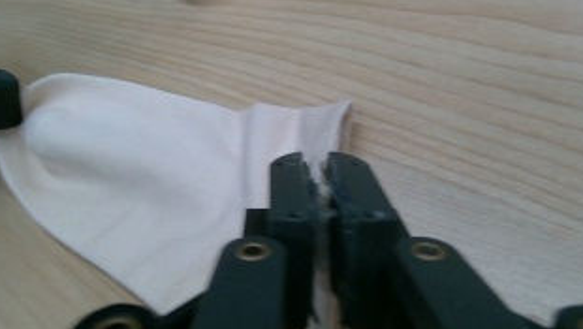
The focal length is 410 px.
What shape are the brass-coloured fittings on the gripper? They are round, like small rings.
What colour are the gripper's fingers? The gripper's fingers are black.
Check whether point (x=44, y=0) lies at a greater depth than the point at (x=158, y=185). Return a boolean. True
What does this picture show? A black gripper is closed on the edge of a pale piece of cloth lying on a wood-grain surface, with another dark object touching the cloth at the left.
